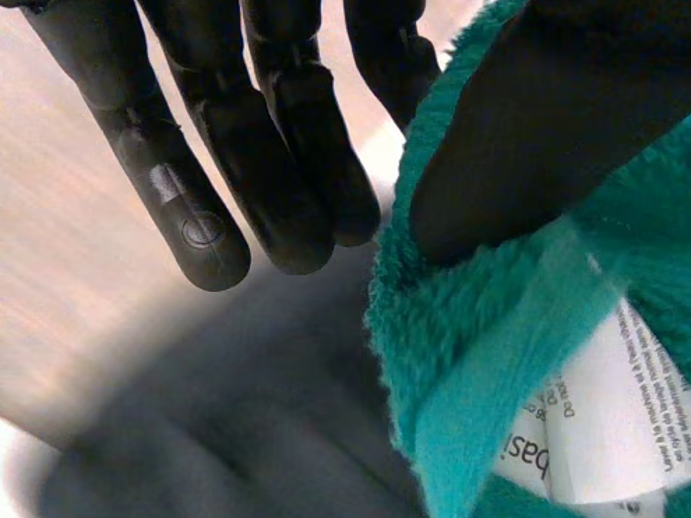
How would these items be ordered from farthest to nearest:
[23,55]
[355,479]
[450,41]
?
[450,41] → [23,55] → [355,479]

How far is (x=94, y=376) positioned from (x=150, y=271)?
0.127 metres

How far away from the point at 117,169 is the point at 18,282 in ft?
0.480

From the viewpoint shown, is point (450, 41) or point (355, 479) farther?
point (450, 41)

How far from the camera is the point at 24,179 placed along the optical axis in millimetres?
521

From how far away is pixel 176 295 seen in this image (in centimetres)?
58.3

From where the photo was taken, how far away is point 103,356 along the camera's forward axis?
1.889 feet

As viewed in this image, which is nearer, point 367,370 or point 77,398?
point 367,370

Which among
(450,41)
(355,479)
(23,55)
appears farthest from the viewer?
(450,41)

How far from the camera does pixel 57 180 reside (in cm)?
52.9

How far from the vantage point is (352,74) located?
58.5 cm

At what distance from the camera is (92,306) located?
56.2 centimetres

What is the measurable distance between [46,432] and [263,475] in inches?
18.98

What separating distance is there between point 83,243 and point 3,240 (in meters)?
0.069

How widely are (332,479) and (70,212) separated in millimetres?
451

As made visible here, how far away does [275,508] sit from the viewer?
18.8 centimetres

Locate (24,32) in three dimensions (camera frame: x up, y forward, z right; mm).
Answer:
(200, 497, -284)

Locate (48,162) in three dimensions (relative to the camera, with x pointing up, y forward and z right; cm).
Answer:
(9.0, 52.3, -27.9)

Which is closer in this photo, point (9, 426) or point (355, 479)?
point (355, 479)

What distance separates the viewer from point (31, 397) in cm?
56.4

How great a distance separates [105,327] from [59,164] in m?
0.168

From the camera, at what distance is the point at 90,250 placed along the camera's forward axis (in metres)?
0.550

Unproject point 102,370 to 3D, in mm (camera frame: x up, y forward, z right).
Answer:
(-118, 577, -255)
